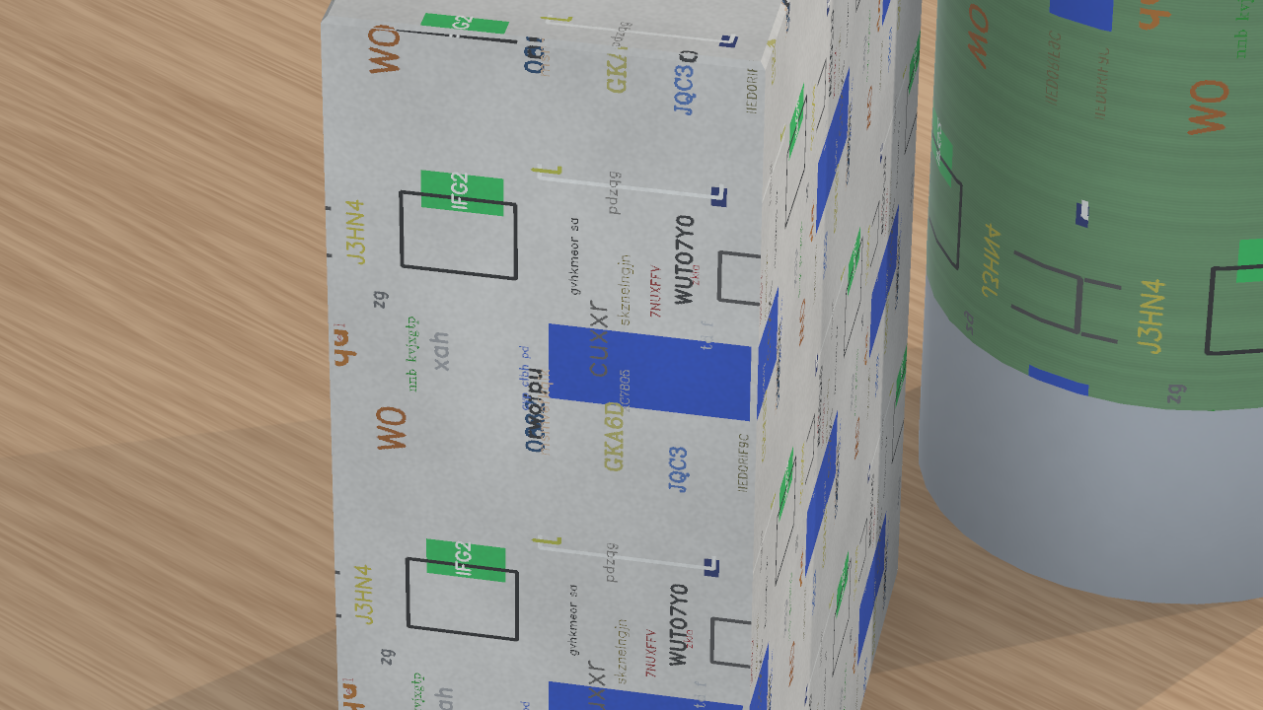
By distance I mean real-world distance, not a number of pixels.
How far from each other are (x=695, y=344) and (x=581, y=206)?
2.5 centimetres

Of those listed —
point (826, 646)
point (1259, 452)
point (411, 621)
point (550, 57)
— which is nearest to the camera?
point (550, 57)

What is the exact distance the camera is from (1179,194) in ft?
2.974

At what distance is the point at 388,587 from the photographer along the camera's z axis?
78.5 centimetres

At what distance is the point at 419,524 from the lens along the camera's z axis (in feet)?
2.551

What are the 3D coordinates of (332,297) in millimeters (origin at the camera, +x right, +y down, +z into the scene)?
(-41, -8, 759)

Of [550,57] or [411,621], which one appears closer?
[550,57]

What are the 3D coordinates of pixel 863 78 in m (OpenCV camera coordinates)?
(0.035, -0.041, 0.831)

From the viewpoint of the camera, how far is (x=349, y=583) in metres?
0.786

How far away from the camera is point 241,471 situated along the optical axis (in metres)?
0.983

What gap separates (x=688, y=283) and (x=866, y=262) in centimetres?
11.9

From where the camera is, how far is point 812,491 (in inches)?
32.56

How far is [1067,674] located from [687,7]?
0.230 meters

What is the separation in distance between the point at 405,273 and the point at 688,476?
0.159ft

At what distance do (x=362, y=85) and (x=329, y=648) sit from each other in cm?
21.8

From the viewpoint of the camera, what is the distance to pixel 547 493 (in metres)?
0.770

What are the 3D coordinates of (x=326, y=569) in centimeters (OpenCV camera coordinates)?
(-5.3, 3.7, 95.8)

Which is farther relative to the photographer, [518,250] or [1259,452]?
[1259,452]

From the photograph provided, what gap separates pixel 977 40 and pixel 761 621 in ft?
0.536

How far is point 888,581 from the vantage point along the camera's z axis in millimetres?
945

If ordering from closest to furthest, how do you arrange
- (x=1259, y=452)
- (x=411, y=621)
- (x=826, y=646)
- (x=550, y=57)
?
(x=550, y=57), (x=411, y=621), (x=826, y=646), (x=1259, y=452)

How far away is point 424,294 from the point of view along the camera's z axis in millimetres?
756
